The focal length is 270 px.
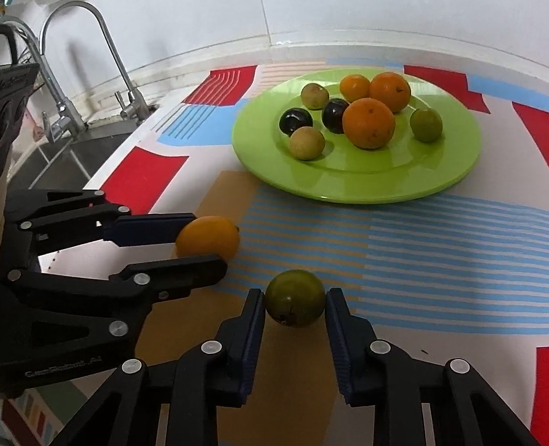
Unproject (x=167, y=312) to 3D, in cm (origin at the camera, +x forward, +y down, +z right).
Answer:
(15.0, 5.4, -6.6)

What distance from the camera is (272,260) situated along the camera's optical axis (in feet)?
0.520

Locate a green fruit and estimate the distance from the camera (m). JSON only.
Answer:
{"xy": [295, 296], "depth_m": 0.106}

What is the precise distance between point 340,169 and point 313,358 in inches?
5.08

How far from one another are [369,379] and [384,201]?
0.106 m

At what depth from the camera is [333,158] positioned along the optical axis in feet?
0.651

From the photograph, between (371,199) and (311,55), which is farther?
(311,55)

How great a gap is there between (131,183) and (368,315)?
240mm

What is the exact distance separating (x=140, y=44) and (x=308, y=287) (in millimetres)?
524

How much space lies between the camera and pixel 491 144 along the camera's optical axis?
0.593ft

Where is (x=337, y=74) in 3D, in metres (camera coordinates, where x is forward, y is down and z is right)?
(0.271, -0.171, 0.070)

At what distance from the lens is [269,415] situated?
104 mm

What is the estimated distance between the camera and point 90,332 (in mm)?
70

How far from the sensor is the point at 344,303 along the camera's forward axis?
10.0 cm

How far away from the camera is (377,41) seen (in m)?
0.275

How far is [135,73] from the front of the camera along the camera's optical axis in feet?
1.414

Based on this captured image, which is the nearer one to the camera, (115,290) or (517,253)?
(115,290)

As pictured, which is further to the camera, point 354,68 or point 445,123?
point 354,68
